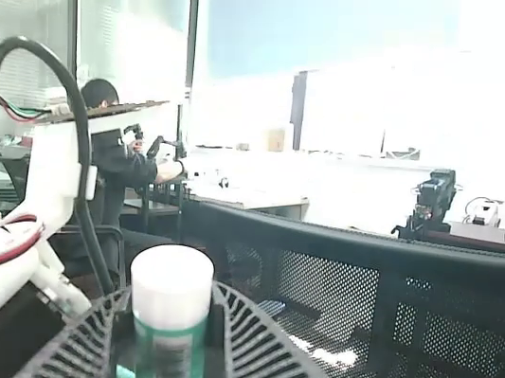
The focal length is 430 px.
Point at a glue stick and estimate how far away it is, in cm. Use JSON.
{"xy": [170, 359], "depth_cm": 11.9}
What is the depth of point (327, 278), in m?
0.515
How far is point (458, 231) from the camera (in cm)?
104.2
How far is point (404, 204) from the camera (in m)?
1.807
